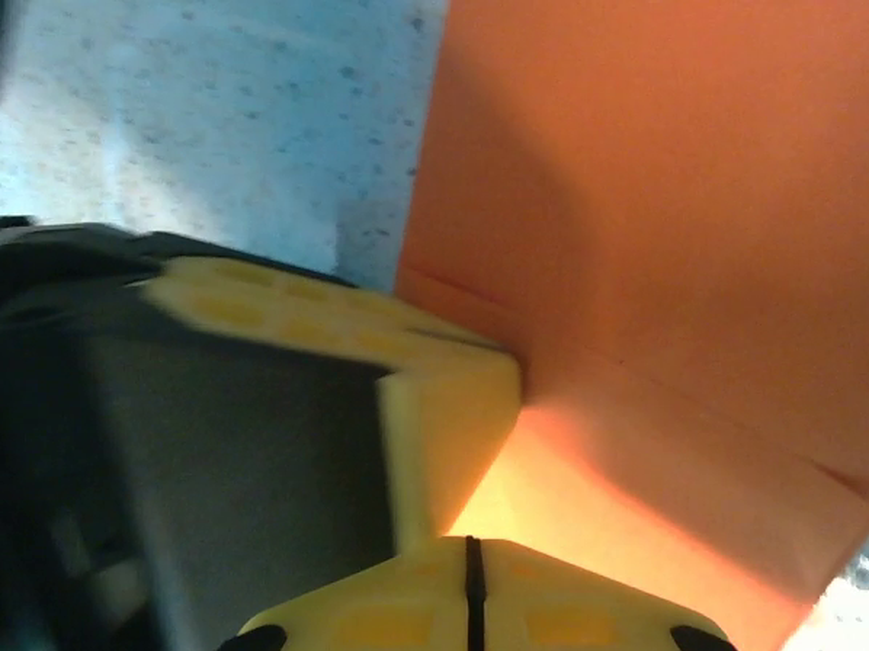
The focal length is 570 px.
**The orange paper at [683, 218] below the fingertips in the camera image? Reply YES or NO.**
NO.

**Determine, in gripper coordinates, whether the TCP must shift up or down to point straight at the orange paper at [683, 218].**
Up.

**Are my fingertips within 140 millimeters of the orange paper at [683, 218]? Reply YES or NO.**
YES.

